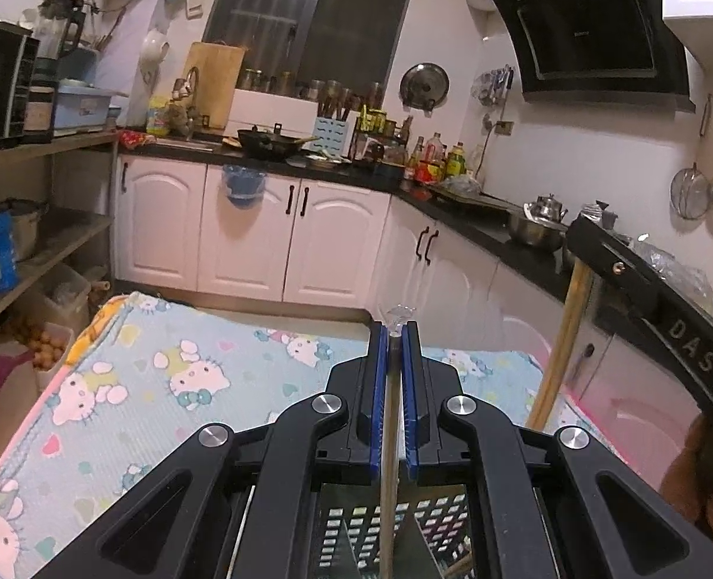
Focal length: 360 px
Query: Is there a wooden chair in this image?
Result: nope
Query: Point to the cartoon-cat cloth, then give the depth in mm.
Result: x=156, y=373, 417mm
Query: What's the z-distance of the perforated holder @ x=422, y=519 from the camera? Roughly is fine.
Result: approximately 226mm
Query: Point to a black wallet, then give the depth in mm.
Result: There isn't a black wallet in this view.
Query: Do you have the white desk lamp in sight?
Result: nope
